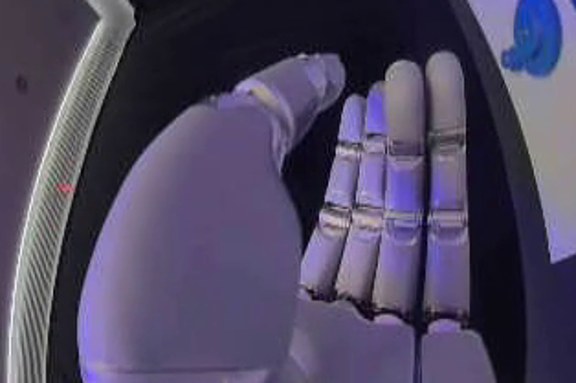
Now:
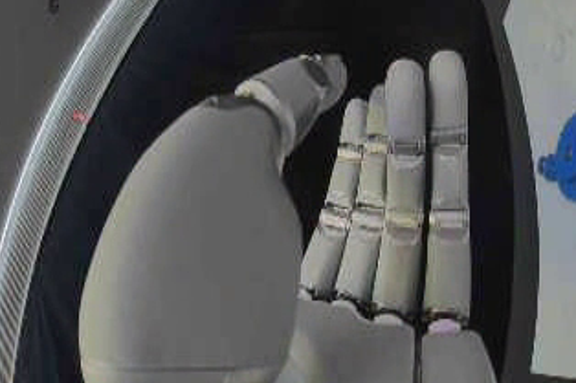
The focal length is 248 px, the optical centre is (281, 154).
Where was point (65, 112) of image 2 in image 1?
[50, 187]
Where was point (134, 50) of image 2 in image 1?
[107, 108]
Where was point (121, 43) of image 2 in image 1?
[93, 104]
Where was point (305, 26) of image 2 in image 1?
[265, 35]
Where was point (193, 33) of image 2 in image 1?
[160, 75]
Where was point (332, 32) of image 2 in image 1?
[292, 32]
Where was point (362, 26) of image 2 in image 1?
[319, 18]
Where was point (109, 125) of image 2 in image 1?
[94, 187]
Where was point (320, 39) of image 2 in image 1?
[281, 42]
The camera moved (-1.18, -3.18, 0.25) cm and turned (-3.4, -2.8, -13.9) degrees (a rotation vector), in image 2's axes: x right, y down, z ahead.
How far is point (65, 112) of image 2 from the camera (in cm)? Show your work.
In image 1: (50, 187)
Lens distortion: too large to triangulate
Depth by eye: about 104.6 cm
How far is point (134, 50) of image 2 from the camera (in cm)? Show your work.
In image 1: (107, 108)
Lens distortion: too large to triangulate
Depth by eye: about 127.4 cm
